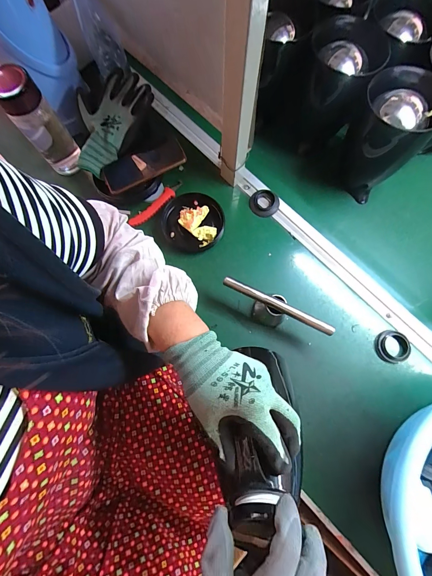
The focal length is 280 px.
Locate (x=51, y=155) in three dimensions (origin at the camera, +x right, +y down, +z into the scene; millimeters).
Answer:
(-313, -253, 541)

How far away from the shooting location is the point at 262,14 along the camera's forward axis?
12.26 inches

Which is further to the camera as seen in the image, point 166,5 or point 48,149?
point 48,149

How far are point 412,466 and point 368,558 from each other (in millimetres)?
155

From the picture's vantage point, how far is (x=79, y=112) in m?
0.500

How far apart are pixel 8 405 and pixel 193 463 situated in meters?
0.266

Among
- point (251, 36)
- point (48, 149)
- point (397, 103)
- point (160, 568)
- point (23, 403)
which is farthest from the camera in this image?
point (48, 149)

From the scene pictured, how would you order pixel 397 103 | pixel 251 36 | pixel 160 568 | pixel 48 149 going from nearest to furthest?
pixel 251 36, pixel 160 568, pixel 397 103, pixel 48 149

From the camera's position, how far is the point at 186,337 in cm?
30.7

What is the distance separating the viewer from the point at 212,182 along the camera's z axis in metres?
0.579

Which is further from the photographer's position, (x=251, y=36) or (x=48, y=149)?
(x=48, y=149)

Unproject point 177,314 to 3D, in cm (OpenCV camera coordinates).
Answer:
(-4.4, 3.0, 32.1)

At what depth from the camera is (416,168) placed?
0.593 metres

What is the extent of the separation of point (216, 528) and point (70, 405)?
18.2 centimetres

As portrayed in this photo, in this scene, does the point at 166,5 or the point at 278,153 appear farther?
the point at 278,153

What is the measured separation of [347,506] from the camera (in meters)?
0.451

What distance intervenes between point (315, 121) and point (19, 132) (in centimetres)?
54.3

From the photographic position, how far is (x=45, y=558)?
1.147ft

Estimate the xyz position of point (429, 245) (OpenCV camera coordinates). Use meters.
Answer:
(0.432, -0.086, 0.574)

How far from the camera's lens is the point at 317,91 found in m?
0.510

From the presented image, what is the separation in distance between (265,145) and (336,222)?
0.215m

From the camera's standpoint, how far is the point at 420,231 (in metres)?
0.578

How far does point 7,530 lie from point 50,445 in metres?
0.063
